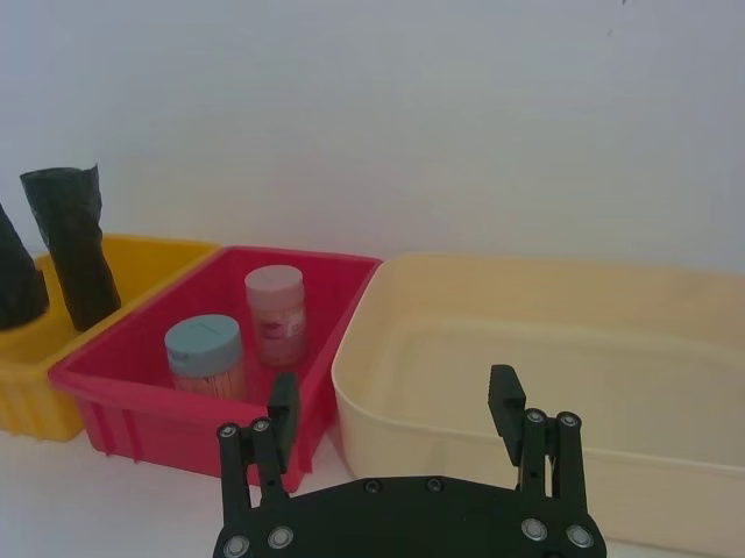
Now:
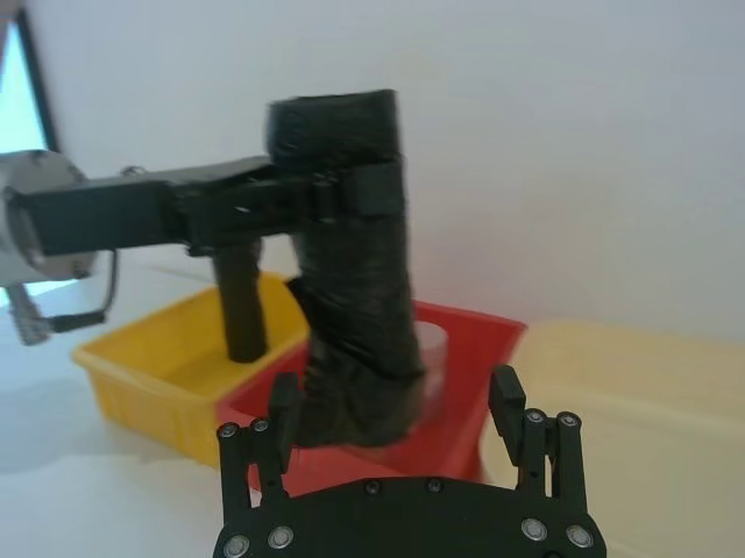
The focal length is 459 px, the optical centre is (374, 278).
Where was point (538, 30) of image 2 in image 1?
out of view
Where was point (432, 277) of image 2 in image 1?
[291, 223]
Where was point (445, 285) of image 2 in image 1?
[305, 230]
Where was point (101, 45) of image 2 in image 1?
out of view
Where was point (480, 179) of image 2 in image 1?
[327, 119]
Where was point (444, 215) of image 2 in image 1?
[296, 158]
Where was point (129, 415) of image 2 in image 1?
out of view
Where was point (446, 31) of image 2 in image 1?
out of view
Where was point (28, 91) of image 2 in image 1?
out of view
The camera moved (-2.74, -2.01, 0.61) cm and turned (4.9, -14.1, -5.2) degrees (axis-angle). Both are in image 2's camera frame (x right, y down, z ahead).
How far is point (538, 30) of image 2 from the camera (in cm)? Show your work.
In image 1: out of view, so can't triangulate
Estimated depth ≈ 40.6 cm
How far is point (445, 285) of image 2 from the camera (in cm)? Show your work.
In image 1: (305, 230)
Lens distortion: small
Corrected for the turn = (305, 230) rotated by (-4.9, 14.1, 5.2) degrees = (421, 269)
Disparity in x = 421 - 445 = -24 px
Pixels from centre = 421 - 374 = 47 px
Depth = (focal length × move right - pixels from centre × move ahead) / disparity = (459 × (-2.74) - 47 × 0.61) / (-24) = (-1257.66 - 28.67) / (-24) = -1286.33 / (-24) = 53.6 cm
